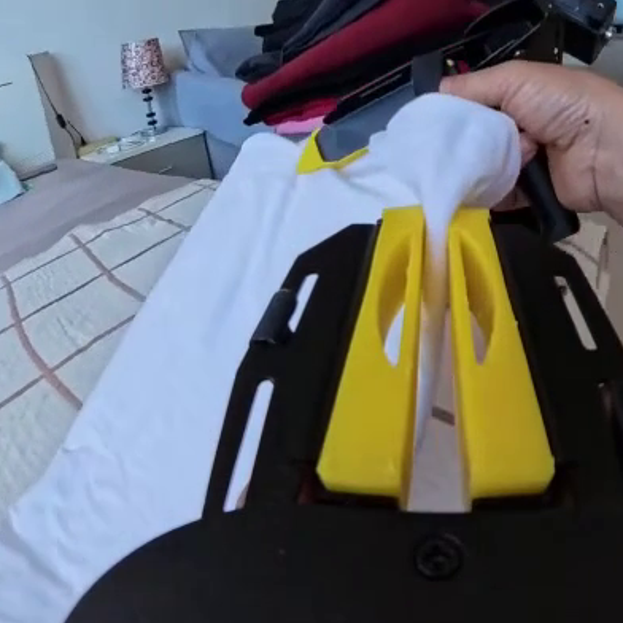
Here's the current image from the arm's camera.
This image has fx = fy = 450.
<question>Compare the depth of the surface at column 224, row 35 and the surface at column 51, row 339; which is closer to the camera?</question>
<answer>The surface at column 51, row 339 is in front.</answer>
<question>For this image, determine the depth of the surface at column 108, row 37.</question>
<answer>7.1 ft, roughly.</answer>
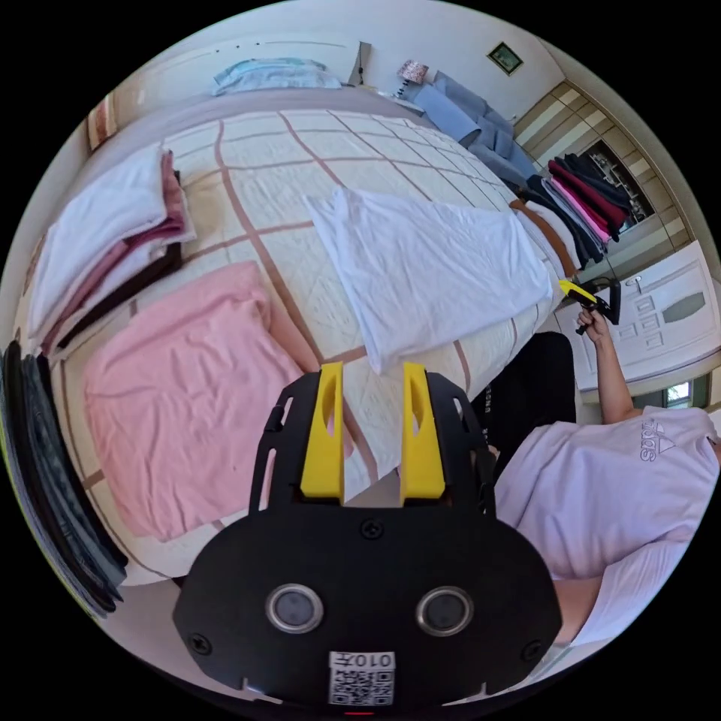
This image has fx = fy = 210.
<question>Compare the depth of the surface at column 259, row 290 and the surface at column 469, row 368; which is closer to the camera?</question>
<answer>The surface at column 259, row 290 is in front.</answer>
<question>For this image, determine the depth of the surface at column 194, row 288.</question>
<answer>0.5 ft, roughly.</answer>
